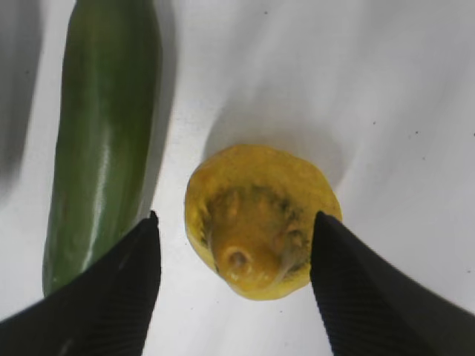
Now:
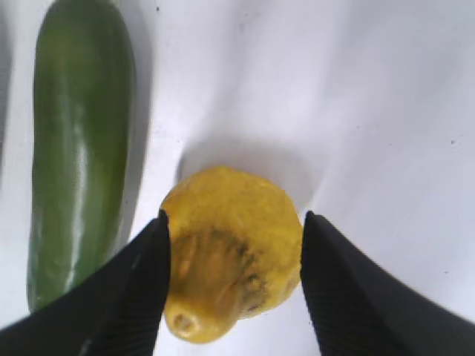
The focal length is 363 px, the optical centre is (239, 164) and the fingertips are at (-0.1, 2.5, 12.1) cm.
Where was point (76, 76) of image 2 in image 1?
[106, 50]
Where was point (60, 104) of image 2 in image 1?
[89, 78]
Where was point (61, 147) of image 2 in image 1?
[87, 122]
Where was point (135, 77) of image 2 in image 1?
[161, 58]
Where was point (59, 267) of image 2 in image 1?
[78, 246]
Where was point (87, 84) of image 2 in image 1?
[116, 59]
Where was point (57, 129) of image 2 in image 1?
[84, 104]
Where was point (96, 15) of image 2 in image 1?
out of view
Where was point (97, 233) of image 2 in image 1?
[118, 209]
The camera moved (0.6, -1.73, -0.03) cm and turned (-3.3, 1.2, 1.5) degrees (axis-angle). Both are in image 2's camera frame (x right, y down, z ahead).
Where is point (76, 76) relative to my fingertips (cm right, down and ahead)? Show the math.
In image 1: (106, 50)
Lens distortion: small
Without the rotation = (106, 50) rotated by (3.3, -1.2, -1.5) degrees = (91, 29)
Parallax in y = 29 - 76 = -47 px
Pixels from centre = 29 - 164 = -135 px
Depth = (focal length · move down - pixels from centre · move ahead) / parallax = (363 · (-1.73) - (-135) · (-0.03)) / (-47) = (-627.99 - 4.05) / (-47) = -632.04 / (-47) = 13.4 cm
Right of the camera = (x - centre x) · depth / focal length = (76 - 239) · 13.4 / 363 = -6.0 cm
Down from the camera = (y - centre y) · depth / focal length = (76 - 164) · 13.4 / 363 = -3.2 cm
Offset = (right, down, depth) - fingertips = (-6.0, -3.2, 13.4) - (-0.1, 2.5, 12.1) = (-5.9, -5.7, 1.3) cm
Would the fingertips close on that exact spot? no
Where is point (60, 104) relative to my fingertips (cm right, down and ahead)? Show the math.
In image 1: (89, 78)
Lens distortion: small
Without the rotation = (89, 78) rotated by (3.3, -1.2, -1.5) degrees = (75, 59)
Parallax in y = 59 - 104 = -45 px
Pixels from centre = 59 - 164 = -105 px
Depth = (focal length · move down - pixels from centre · move ahead) / parallax = (363 · (-1.73) - (-105) · (-0.03)) / (-45) = (-627.99 - 3.15) / (-45) = -631.14 / (-45) = 14.0 cm
Right of the camera = (x - centre x) · depth / focal length = (60 - 239) · 14.0 / 363 = -6.9 cm
Down from the camera = (y - centre y) · depth / focal length = (104 - 164) · 14.0 / 363 = -2.3 cm
Offset = (right, down, depth) - fingertips = (-6.9, -2.3, 14.0) - (-0.1, 2.5, 12.1) = (-6.8, -4.8, 1.9) cm
Would the fingertips close on that exact spot? no
